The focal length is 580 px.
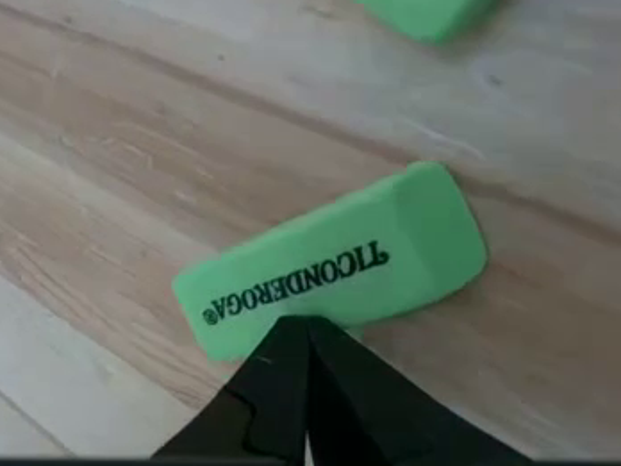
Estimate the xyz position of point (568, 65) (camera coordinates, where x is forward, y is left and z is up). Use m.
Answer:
(0.088, -0.037, 0.024)

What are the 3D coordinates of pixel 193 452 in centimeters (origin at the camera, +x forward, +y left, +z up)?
(5.9, 1.2, -2.3)

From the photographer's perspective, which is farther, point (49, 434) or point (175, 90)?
point (49, 434)

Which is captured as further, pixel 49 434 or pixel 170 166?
pixel 49 434

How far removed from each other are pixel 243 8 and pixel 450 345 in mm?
72

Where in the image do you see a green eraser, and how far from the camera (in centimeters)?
(331, 282), 10.3 centimeters

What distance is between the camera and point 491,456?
0.06 meters

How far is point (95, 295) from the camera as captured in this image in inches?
5.69

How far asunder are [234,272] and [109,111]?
50 mm

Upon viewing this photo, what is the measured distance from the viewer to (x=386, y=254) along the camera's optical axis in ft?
0.32

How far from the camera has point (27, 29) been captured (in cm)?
13.4

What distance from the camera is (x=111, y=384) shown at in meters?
0.15

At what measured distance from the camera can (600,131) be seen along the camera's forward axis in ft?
0.29

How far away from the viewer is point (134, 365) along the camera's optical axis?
5.67 inches

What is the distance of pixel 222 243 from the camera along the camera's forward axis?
0.403 ft

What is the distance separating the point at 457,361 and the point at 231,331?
0.04 meters

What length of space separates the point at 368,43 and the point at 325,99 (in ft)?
0.04

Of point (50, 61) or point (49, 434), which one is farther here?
point (49, 434)
